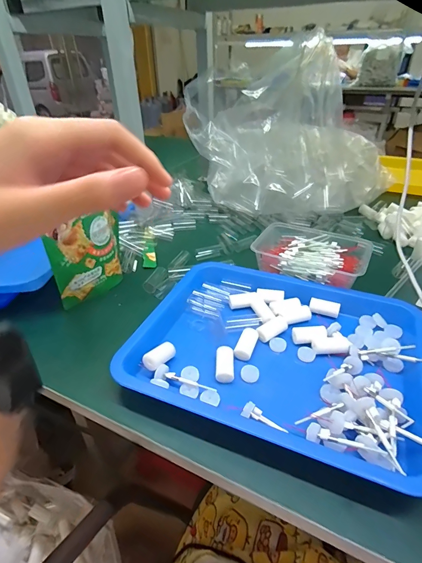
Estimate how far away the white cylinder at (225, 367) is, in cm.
38.7
